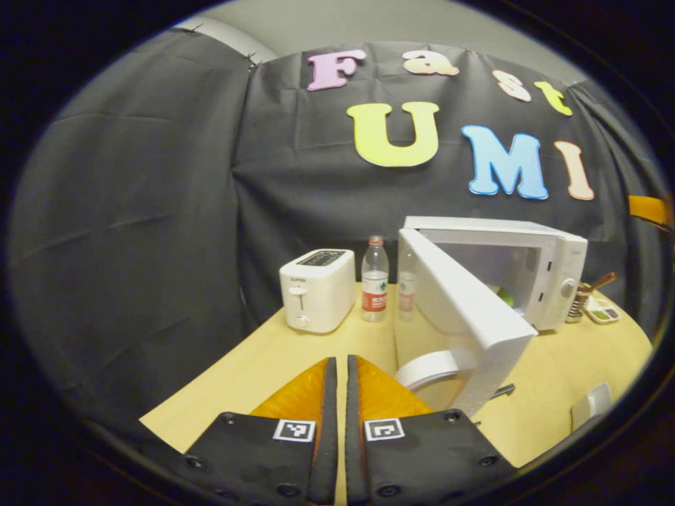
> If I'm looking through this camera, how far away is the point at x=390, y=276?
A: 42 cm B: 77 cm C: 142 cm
B
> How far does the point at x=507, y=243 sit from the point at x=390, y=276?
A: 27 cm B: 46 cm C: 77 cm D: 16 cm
B
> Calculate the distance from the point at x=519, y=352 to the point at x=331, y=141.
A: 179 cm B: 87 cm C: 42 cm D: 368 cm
B
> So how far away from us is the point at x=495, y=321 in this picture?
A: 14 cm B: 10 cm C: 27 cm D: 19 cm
B
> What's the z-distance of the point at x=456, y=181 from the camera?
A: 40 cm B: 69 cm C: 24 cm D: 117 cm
B
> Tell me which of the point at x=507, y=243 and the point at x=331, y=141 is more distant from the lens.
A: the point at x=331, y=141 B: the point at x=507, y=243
A
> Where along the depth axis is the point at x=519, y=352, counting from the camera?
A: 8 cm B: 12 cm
A
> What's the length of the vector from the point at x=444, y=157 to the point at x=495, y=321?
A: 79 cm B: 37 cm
A
